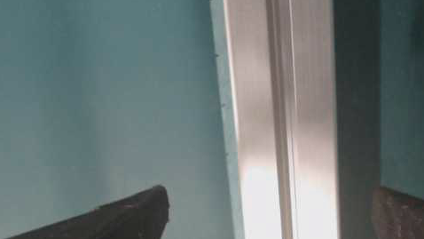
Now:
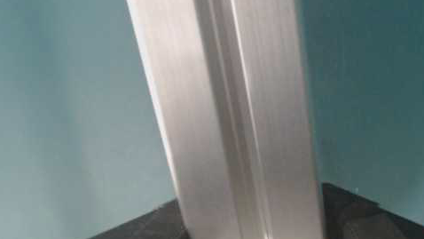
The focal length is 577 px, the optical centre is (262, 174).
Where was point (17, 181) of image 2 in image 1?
[32, 218]
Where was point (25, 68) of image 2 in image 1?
[53, 86]
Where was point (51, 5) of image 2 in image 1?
[91, 14]
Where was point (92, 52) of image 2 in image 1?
[133, 70]
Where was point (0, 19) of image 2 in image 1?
[30, 28]
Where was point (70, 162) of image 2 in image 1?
[96, 196]
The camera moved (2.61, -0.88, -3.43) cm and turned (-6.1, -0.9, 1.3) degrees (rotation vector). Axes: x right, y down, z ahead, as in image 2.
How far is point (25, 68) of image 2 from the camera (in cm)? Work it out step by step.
Match in image 1: (53, 86)
Lens distortion: small
With the camera's turn undone = (53, 86) rotated by (6.1, 0.9, -1.3) degrees = (56, 27)
Disparity in y = 27 − 68 = -41 px
Pixels from centre = 27 − 174 = -147 px
Depth = (focal length × move down − pixels from centre × move ahead) ÷ disparity = (577 × (-0.88) − (-147) × (-3.43)) ÷ (-41) = (-507.76 − 504.21) ÷ (-41) = -1011.97 ÷ (-41) = 24.7 cm
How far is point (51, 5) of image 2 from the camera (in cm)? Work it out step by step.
Match in image 1: (91, 14)
Lens distortion: small
With the camera's turn undone = (91, 14) rotated by (6.1, 0.9, -1.3) degrees = (90, -49)
Disparity in y = -49 − 5 = -54 px
Pixels from centre = -49 − 174 = -223 px
Depth = (focal length × move down − pixels from centre × move ahead) ÷ disparity = (577 × (-0.88) − (-223) × (-3.43)) ÷ (-54) = (-507.76 − 764.89) ÷ (-54) = -1272.65 ÷ (-54) = 23.6 cm
